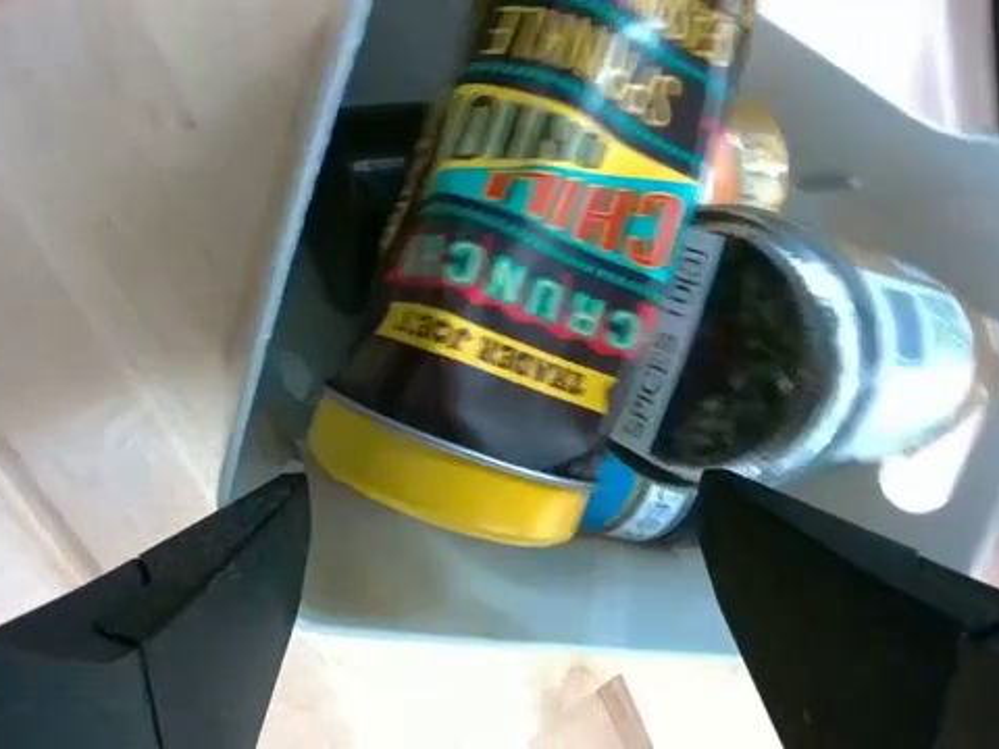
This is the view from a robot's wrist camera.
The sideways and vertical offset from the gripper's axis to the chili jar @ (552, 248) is 1 centimeter right and 4 centimeters up.
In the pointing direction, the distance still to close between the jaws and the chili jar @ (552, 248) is 1 centimeter.
